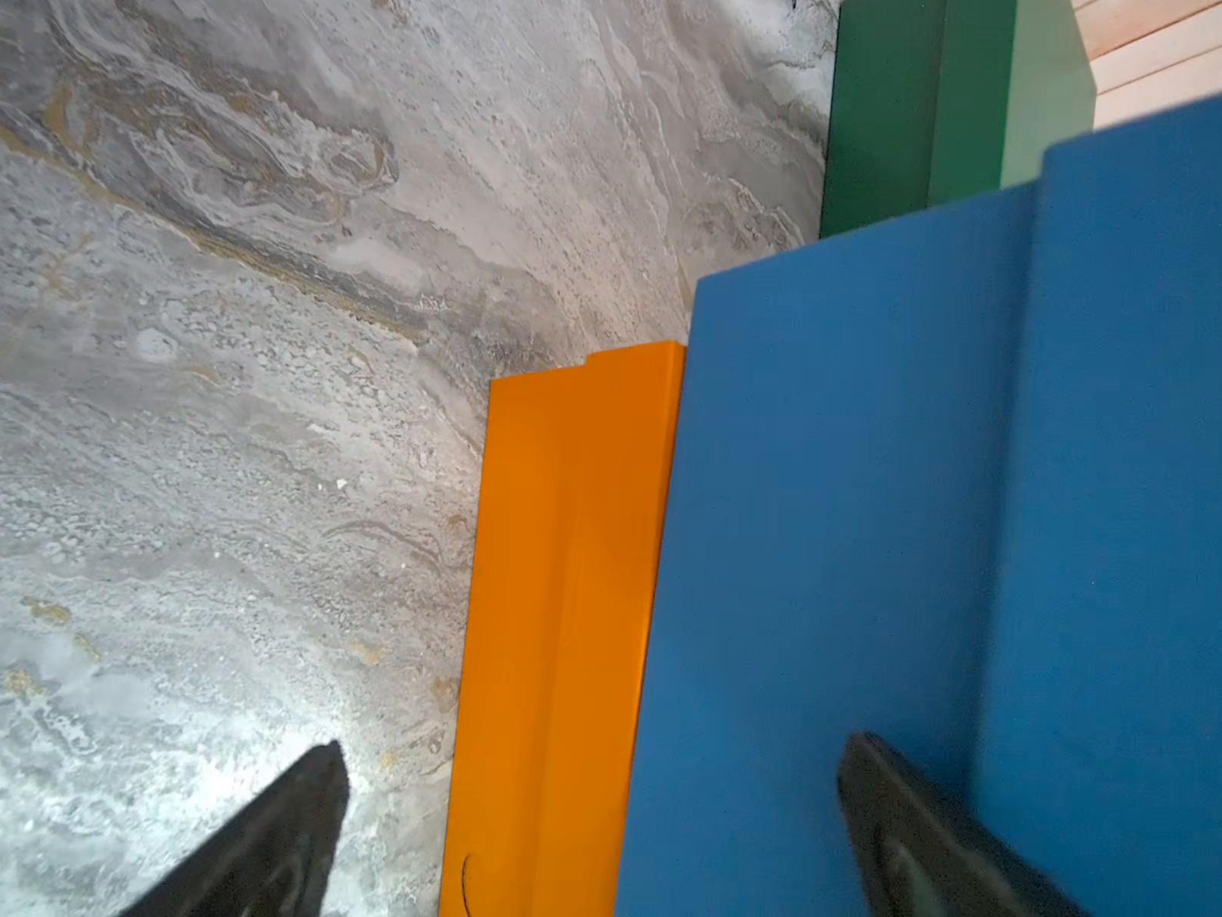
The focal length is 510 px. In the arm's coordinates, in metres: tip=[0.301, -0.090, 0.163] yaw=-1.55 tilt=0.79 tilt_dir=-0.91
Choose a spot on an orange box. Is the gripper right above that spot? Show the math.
Orange box: pixel (579, 434)
Spot straight below the gripper: (368, 591)
Gap right in the picture ~ 0.049 m
Gap up in the picture ~ 0.058 m
Picture right, in the arm's axes = (cos(yaw), sin(yaw)) = (cos(-1.55), sin(-1.55)) = (0.021, -1.000)
Picture up, in the arm's axes = (-sin(yaw), cos(yaw)) = (1.000, 0.021)
Move = gap right * picture right + gap up * picture up = 0.049 * (0.021, -1.000) + 0.058 * (1.000, 0.021) = (0.059, -0.048) m
Goal = tip + move = (0.301, -0.090) + (0.059, -0.048) = (0.360, -0.138) m
Length of the move = sqrt(0.059**2 + (-0.048)**2) = 0.076 m
Lined up (within 0.02 m)? 0.076 >= 0.02, so no
